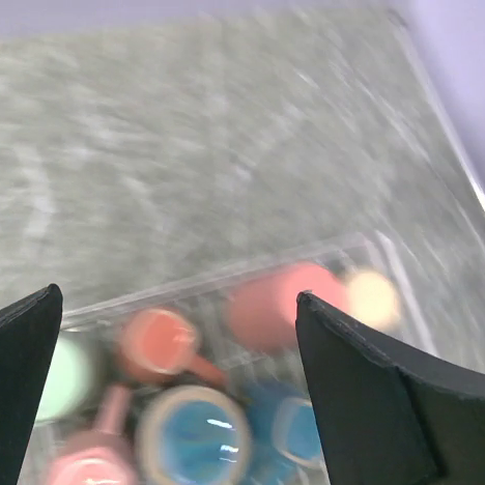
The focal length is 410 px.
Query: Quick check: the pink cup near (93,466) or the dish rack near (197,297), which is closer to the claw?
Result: The pink cup.
